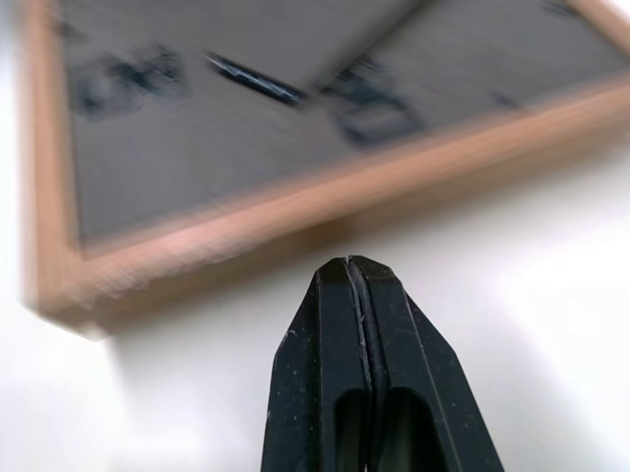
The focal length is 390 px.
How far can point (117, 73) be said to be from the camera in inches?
4.89

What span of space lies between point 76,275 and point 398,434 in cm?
7.6

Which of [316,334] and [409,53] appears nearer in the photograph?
[316,334]

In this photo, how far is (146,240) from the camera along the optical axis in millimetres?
93

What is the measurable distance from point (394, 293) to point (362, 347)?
13 mm

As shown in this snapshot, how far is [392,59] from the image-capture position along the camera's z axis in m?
0.124

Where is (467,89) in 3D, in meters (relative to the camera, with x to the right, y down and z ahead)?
(0.048, -0.044, 0.117)

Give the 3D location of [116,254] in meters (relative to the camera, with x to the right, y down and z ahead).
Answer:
(-0.045, 0.004, 0.091)

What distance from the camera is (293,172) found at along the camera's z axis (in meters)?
0.102

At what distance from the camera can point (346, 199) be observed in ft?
0.324

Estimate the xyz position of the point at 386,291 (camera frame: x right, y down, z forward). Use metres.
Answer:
(0.014, 0.010, 0.073)

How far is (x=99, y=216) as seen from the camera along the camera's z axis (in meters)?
0.096

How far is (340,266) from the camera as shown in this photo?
0.268ft

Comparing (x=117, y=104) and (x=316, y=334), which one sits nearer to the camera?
(x=316, y=334)

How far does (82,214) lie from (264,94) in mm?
61

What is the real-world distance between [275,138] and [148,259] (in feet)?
0.153

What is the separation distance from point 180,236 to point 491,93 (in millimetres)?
98

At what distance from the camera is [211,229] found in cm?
9.3

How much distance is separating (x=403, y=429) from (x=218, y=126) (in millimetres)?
90

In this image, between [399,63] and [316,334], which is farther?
[399,63]

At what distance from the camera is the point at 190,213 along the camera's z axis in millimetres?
96
